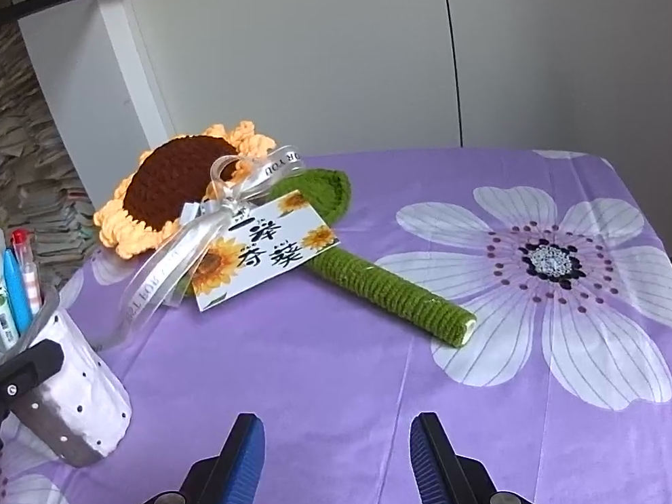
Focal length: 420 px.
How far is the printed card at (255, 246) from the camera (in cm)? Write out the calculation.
True size ≈ 10.8 cm
Endpoints: (192, 278), (319, 215)
Apparent size = √((319 − 192)² + (278 − 215)²) = 142 px
Distance from the camera = focal length × true size / apparent size = 420 × 10.8 / 142 = 31.9 cm
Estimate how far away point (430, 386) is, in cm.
22.9
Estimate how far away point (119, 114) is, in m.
0.63
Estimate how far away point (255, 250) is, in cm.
30.8
